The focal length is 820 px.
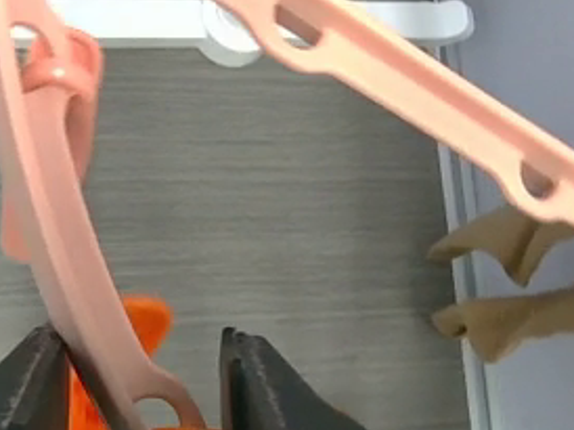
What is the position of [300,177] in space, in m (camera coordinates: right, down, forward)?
(0.008, -0.027, 0.598)

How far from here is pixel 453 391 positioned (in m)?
0.600

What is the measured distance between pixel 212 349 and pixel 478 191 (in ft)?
0.795

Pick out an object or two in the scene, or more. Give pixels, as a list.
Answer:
- ring (84,76)

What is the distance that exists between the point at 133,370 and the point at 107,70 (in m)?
0.465

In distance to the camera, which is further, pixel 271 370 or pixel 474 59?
pixel 474 59

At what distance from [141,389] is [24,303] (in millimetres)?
406

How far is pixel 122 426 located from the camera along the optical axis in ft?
0.418

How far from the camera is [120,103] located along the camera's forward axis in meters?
0.563

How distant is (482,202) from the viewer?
645 millimetres

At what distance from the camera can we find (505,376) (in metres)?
0.617

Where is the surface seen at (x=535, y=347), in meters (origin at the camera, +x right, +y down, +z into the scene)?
(0.169, 0.092, 0.594)

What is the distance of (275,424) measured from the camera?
0.097m

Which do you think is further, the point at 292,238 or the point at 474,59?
the point at 474,59

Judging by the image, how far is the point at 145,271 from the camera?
54.0 centimetres

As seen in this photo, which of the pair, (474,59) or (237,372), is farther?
(474,59)

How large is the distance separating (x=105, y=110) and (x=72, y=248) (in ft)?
1.484

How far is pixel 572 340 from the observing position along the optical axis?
563mm
